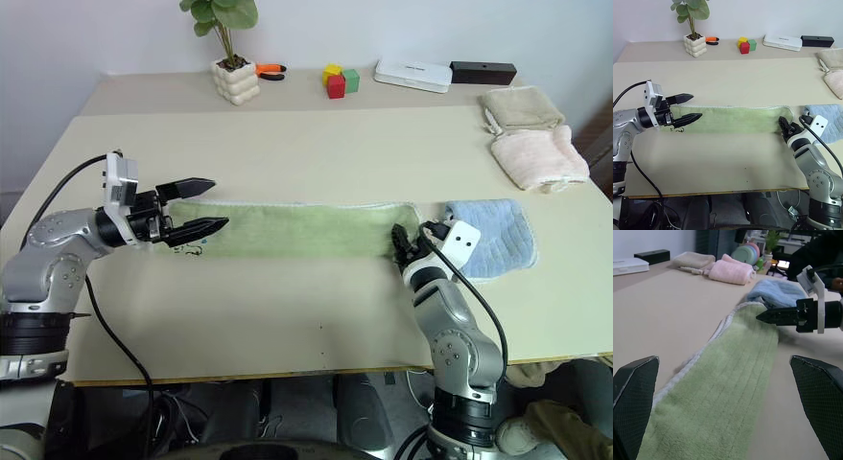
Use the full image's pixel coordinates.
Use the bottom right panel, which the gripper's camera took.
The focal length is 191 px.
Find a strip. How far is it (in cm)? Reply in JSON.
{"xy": [721, 393], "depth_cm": 22.9}
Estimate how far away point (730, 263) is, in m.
0.677
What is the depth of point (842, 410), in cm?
6.3
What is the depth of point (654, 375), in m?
0.095
